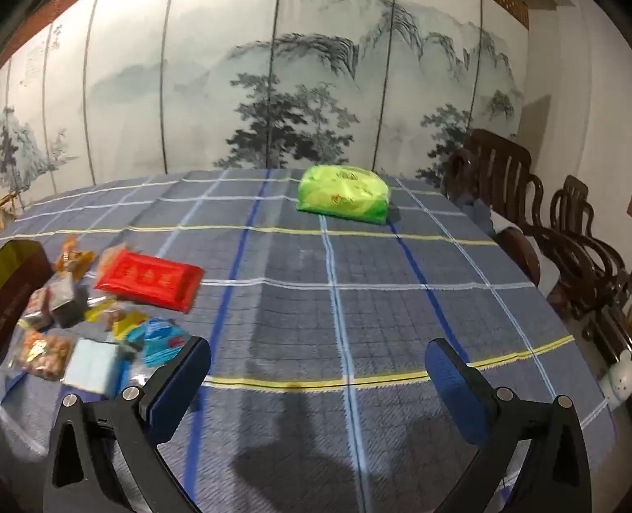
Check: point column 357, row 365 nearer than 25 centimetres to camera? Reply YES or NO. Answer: YES
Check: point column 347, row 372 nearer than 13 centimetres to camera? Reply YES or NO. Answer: NO
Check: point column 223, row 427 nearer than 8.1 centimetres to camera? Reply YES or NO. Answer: NO
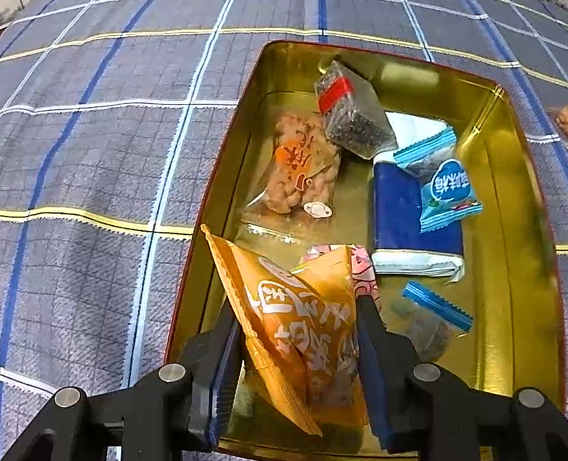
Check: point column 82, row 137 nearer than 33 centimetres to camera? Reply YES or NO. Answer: YES
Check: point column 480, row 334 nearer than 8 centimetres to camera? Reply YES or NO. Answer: NO
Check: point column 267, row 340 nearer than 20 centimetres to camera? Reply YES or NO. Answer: YES
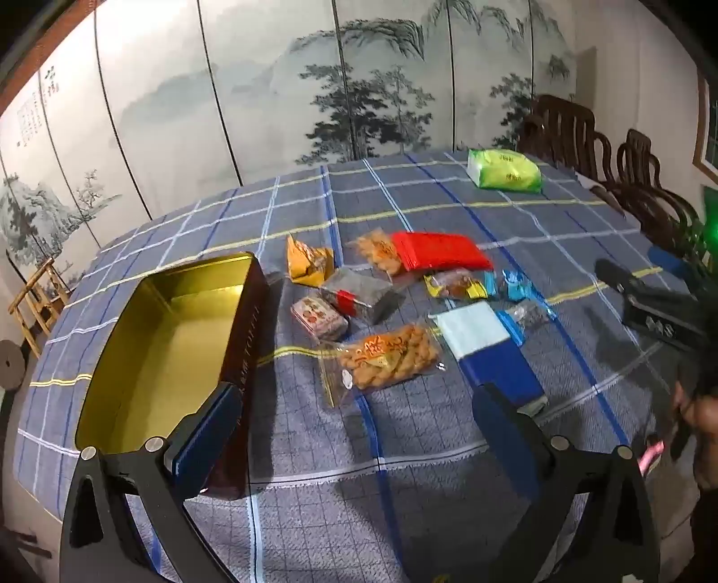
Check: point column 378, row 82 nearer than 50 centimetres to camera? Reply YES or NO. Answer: NO
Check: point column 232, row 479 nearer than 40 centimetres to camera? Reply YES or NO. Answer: YES
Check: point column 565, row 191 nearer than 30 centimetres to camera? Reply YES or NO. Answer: NO
